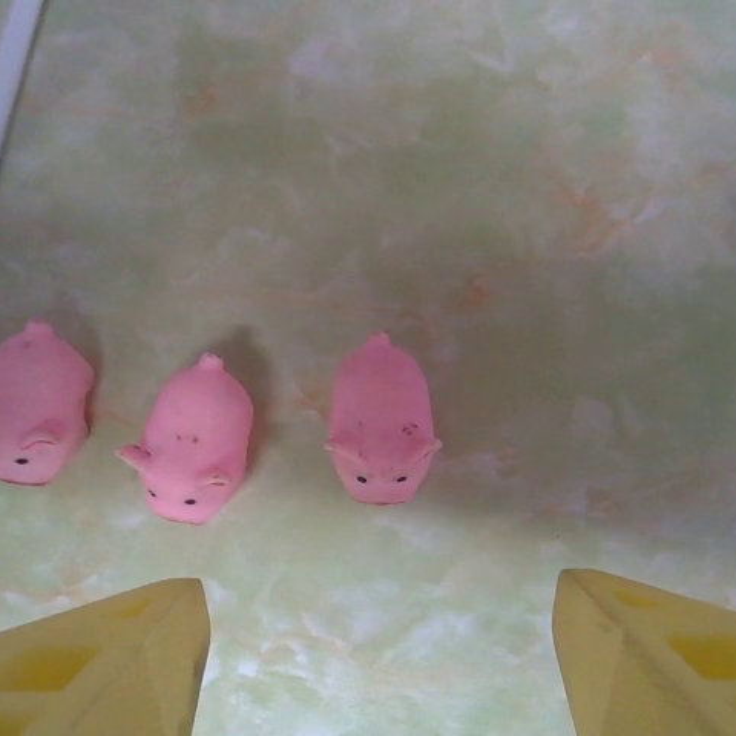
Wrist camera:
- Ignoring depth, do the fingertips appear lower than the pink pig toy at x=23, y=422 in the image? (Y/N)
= Y.
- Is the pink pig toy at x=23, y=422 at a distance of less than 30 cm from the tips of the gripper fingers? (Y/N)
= Y.
